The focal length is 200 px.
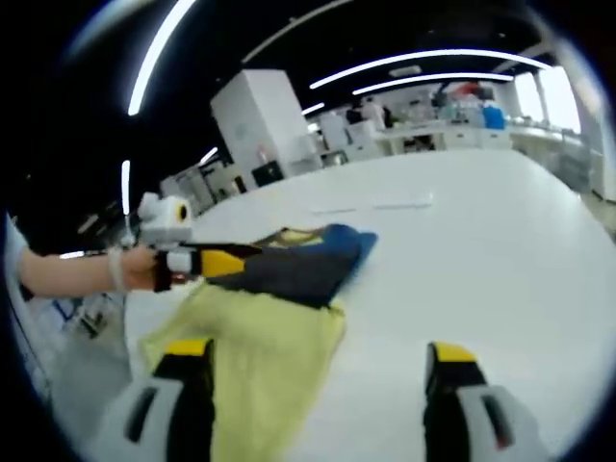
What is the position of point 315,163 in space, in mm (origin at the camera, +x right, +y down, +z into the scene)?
(-35, -1422, 3156)

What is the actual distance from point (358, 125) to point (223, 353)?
2.492 m

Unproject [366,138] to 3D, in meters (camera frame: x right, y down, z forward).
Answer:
(0.577, -1.302, 2.079)

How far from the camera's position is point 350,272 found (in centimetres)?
25.0

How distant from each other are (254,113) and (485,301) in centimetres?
320.7

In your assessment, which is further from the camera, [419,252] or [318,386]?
[419,252]

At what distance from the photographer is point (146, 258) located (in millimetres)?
206

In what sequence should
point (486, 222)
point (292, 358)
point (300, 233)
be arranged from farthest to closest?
point (300, 233) > point (486, 222) > point (292, 358)

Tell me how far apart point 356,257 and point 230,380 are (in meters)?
0.224

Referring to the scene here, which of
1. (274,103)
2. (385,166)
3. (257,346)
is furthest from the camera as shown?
(274,103)

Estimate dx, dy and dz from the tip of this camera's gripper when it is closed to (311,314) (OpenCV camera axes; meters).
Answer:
(-0.018, 0.021, 0.098)

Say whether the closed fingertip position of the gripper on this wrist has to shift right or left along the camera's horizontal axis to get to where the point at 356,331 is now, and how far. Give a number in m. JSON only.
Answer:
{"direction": "right", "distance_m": 0.028}

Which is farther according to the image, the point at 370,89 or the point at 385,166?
the point at 370,89

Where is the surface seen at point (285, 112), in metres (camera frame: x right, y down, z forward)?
(-0.515, -2.198, 2.686)

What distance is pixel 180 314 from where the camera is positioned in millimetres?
317

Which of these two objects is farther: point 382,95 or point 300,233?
point 382,95

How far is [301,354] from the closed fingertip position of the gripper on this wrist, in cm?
7.8

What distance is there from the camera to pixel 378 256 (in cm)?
28.0

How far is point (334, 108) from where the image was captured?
18.122 ft

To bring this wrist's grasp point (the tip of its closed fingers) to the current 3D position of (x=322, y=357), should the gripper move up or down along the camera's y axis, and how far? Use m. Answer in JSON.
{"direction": "down", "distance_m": 0.047}

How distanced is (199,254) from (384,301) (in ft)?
0.743

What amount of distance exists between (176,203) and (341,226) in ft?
0.943

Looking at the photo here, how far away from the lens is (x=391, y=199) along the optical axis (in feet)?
1.404

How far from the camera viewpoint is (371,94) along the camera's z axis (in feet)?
16.198

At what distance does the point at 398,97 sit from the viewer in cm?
465.2

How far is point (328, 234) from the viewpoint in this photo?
14.85 inches

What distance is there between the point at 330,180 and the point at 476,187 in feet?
1.888
